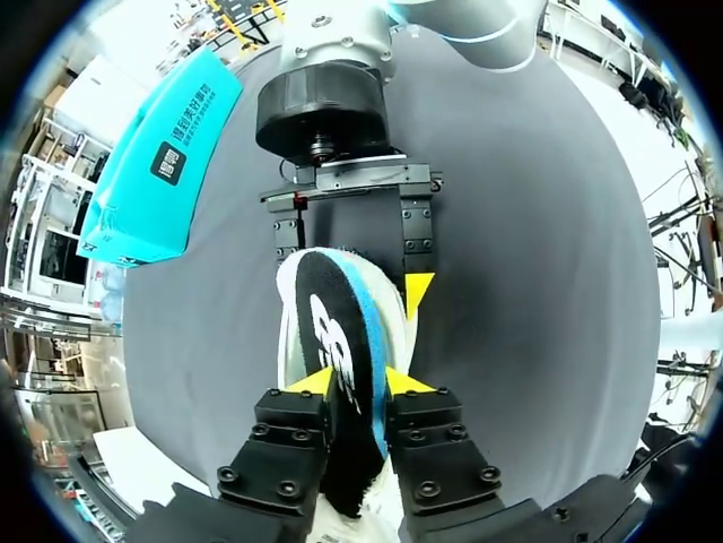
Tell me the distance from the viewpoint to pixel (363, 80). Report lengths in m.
Somewhere near 0.086 m.

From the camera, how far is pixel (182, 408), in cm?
The camera is 25.0 cm from pixel (182, 408).

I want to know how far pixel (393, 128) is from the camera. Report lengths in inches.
That's 9.3 in.

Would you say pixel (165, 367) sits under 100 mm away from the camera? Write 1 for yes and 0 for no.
0

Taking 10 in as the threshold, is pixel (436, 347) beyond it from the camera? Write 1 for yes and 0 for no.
0

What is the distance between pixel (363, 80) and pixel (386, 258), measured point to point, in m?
Straight line: 0.150 m.

